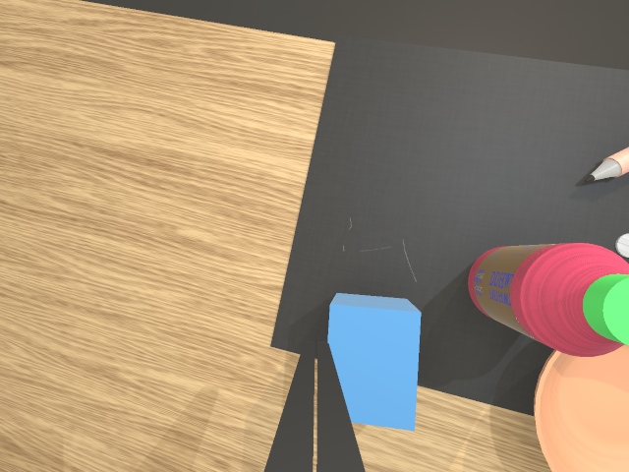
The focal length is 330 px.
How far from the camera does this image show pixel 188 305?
0.303m

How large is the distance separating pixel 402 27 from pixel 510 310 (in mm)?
1143

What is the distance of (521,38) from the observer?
102.1cm

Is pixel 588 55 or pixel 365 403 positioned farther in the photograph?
pixel 588 55

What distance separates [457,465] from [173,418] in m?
0.243

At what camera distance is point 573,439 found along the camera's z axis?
0.247 metres

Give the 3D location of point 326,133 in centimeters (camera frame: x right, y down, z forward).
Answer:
(1.1, -8.9, 29.1)

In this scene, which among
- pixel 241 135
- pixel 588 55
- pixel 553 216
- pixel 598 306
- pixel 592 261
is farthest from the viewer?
pixel 588 55

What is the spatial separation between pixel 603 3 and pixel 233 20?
3.784 ft

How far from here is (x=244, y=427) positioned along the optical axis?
0.951 ft

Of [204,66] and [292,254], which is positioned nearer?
[292,254]

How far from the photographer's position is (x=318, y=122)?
0.960ft

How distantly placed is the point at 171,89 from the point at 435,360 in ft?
1.103

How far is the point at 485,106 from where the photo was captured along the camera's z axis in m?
0.274

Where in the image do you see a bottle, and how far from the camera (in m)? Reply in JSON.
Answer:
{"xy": [556, 295], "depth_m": 0.165}

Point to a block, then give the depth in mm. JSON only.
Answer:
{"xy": [376, 357], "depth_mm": 214}

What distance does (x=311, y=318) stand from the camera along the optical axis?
0.935 feet

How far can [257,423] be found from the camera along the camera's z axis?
0.289 m

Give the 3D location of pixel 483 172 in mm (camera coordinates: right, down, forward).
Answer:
(137, -52, 272)
